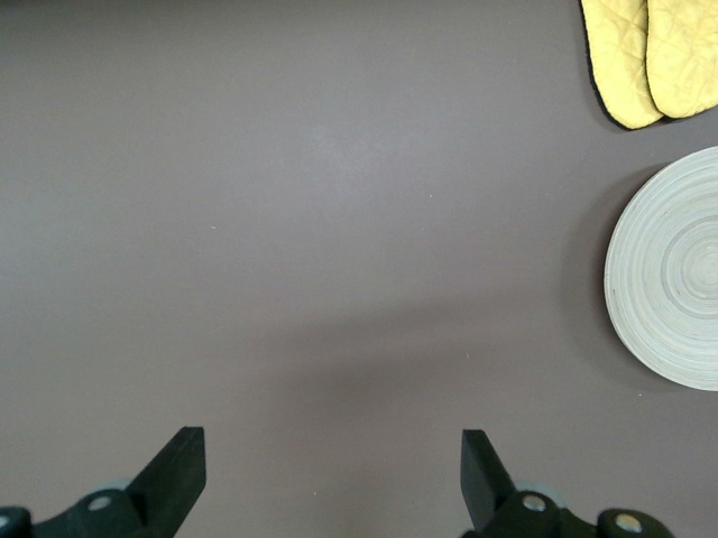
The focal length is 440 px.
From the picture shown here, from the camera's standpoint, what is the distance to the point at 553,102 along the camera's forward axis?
0.53m

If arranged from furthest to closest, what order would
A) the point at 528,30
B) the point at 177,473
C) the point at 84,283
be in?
the point at 84,283 > the point at 528,30 > the point at 177,473

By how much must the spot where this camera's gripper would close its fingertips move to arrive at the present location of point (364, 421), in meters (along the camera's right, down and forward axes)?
(0.012, 0.137, 0.420)

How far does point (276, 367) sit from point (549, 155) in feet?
1.45

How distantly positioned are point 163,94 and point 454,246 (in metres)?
0.41

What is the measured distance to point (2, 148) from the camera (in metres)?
0.55

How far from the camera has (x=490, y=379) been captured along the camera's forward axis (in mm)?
576

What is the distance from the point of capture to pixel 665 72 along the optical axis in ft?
1.64

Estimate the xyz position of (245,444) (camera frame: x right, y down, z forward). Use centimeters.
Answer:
(-16.0, 23.3, 59.1)

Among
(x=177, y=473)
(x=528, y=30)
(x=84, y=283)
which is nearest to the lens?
(x=177, y=473)

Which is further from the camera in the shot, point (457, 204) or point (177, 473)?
point (457, 204)

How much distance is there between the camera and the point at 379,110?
0.54 meters

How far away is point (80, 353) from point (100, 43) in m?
0.40

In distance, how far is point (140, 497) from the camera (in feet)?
0.37

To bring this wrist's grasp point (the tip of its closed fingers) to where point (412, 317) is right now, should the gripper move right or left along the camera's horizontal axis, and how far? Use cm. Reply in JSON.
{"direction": "right", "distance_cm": 7.5}

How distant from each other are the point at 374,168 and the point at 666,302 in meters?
0.41

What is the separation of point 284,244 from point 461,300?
0.784ft

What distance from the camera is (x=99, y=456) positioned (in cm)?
59.8

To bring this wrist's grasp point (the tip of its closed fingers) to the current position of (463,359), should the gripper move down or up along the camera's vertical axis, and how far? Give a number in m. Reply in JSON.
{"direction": "down", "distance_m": 0.050}

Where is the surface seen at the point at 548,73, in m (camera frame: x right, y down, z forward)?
(0.227, -0.246, 0.529)

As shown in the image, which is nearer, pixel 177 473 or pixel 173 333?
pixel 177 473

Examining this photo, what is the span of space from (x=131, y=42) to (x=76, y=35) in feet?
0.22

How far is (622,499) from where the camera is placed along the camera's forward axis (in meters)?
0.59

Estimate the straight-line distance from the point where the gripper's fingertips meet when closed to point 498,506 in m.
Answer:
0.07

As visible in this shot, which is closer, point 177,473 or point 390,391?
point 177,473

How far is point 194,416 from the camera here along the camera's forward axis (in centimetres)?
58.7

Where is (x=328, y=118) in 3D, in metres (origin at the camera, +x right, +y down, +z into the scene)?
(-0.043, -0.193, 0.538)
